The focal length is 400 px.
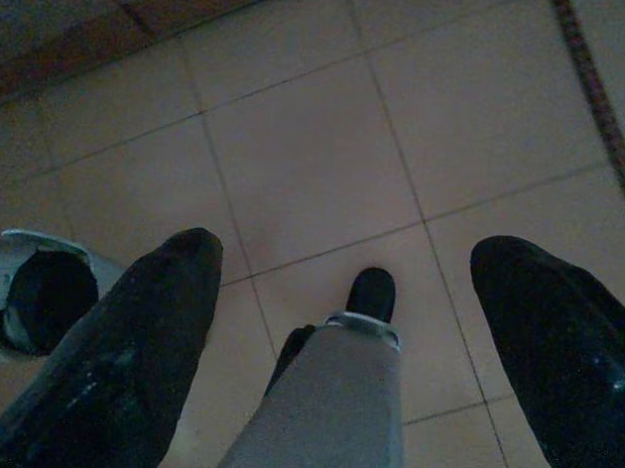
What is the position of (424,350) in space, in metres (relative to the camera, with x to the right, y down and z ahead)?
(0.173, 0.181, 0.624)

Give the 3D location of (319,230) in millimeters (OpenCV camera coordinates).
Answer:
(12, -6, 644)

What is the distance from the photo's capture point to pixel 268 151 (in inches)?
25.83

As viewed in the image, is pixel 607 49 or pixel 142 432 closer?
pixel 142 432

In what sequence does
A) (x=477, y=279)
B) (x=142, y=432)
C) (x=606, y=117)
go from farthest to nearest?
(x=606, y=117)
(x=477, y=279)
(x=142, y=432)

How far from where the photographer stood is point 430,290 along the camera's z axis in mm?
625

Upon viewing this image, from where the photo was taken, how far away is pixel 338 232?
2.101ft

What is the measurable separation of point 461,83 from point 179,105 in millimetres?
459

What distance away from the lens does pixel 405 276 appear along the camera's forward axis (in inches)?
24.77

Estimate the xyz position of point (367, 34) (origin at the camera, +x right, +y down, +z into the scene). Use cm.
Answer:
(8.8, -32.1, 64.0)

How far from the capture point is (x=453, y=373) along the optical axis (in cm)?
61.6

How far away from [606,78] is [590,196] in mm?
178

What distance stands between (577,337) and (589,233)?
0.653m

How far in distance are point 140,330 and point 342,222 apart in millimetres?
584

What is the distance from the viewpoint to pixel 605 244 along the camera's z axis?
594 mm

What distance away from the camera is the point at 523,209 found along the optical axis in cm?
60.9

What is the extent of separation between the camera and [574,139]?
0.599 metres

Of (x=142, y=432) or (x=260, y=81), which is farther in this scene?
(x=260, y=81)

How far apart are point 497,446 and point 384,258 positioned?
327 millimetres

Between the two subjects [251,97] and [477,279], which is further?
[251,97]

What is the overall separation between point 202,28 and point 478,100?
462 mm

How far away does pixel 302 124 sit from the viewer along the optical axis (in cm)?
65.0

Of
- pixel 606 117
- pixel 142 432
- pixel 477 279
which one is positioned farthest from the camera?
pixel 606 117
